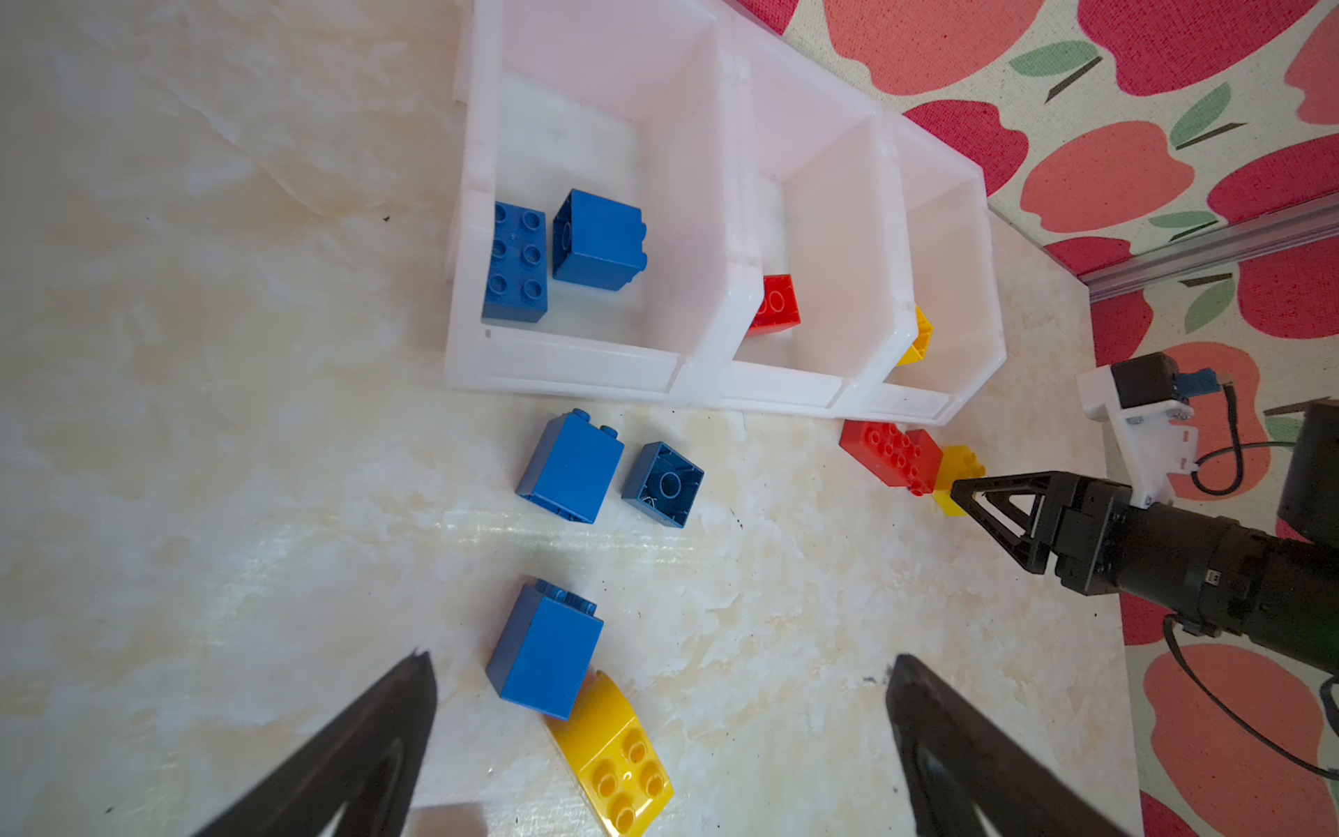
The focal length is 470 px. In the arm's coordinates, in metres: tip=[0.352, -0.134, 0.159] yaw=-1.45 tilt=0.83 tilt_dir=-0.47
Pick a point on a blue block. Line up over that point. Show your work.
Blue block: pixel (544, 653)
Going straight down, the gripper lands at: (501, 582)
Error right in the image ≈ 0.012 m
Error up in the image ≈ -0.024 m
Image right, in the arm's axes = (cos(yaw), sin(yaw)) = (cos(-1.45), sin(-1.45)) = (0.121, -0.993)
Image up, in the arm's axes = (-sin(yaw), cos(yaw)) = (0.993, 0.121)
Move = error right × image right + error up × image up = 0.012 × (0.121, -0.993) + (-0.024) × (0.993, 0.121) = (-0.022, -0.015) m
Goal = tip + move = (0.352, -0.134) + (-0.022, -0.015) = (0.330, -0.149) m
Distance to move = √((-0.022)² + (-0.015)²) = 0.027 m
Already lined up (within 0.02 m)? 0.027 ≥ 0.02, so no
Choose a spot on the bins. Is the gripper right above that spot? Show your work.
Bins: pixel (736, 146)
Going straight down, the gripper lands at: (501, 582)
Error right in the image ≈ 0.079 m
Error up in the image ≈ 0.189 m
Image right, in the arm's axes = (cos(yaw), sin(yaw)) = (cos(-1.45), sin(-1.45)) = (0.121, -0.993)
Image up, in the arm's axes = (-sin(yaw), cos(yaw)) = (0.993, 0.121)
Move = error right × image right + error up × image up = 0.079 × (0.121, -0.993) + 0.189 × (0.993, 0.121) = (0.197, -0.056) m
Goal = tip + move = (0.352, -0.134) + (0.197, -0.056) = (0.549, -0.190) m
Distance to move = √(0.197² + (-0.056)²) = 0.205 m
Lined up (within 0.02 m)? 0.205 ≥ 0.02, so no
